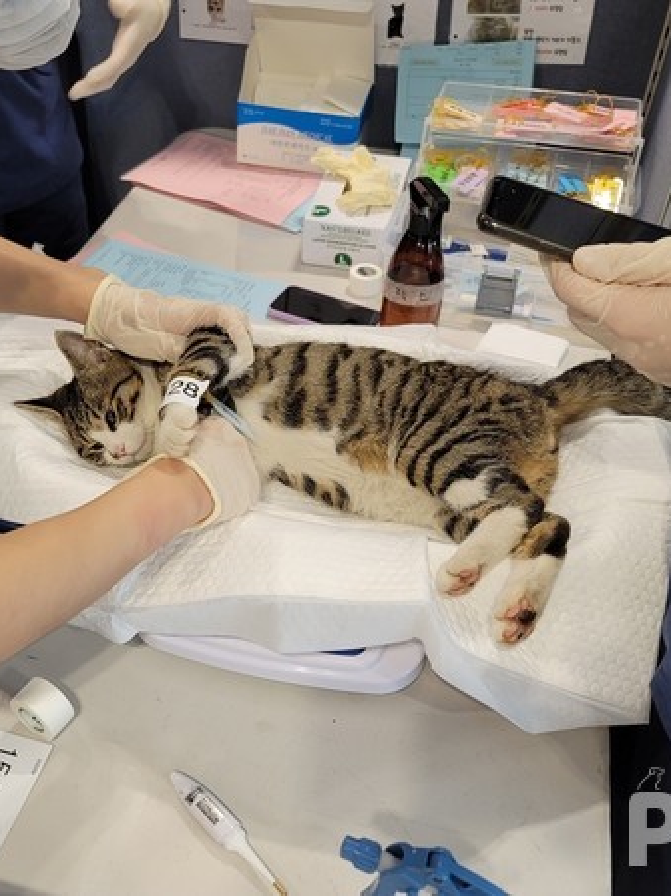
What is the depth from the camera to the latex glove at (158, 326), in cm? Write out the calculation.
Opposite edges: (88, 309), (253, 351)
Real size parallel to the image plane: about 19.1 cm
Apparent size = sqrt((253 - 88)^2 + (351 - 309)^2) = 170 px
Focal length: about 860 px
Distance from the camera = focal length * real size / apparent size = 860 * 19.1 / 170 = 96.6 cm
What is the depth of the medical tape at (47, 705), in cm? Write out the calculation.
Opposite edges: (20, 688), (64, 729)
Real size parallel to the image plane: about 4.8 cm
Apparent size = sqrt((64 - 20)^2 + (729 - 688)^2) = 60 px
Distance from the camera = focal length * real size / apparent size = 860 * 4.8 / 60 = 68.8 cm
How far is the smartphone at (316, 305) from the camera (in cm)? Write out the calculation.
Opposite edges: (272, 300), (377, 323)
Real size parallel to the image plane: about 14.4 cm
Apparent size = sqrt((377 - 272)^2 + (323 - 300)^2) = 107 px
Distance from the camera = focal length * real size / apparent size = 860 * 14.4 / 107 = 115.7 cm
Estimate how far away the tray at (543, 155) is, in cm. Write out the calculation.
Opposite edges: (421, 142), (641, 156)
Real size parallel to the image plane: about 35.8 cm
Apparent size = sqrt((641 - 421)^2 + (156 - 142)^2) = 220 px
Distance from the camera = focal length * real size / apparent size = 860 * 35.8 / 220 = 139.9 cm
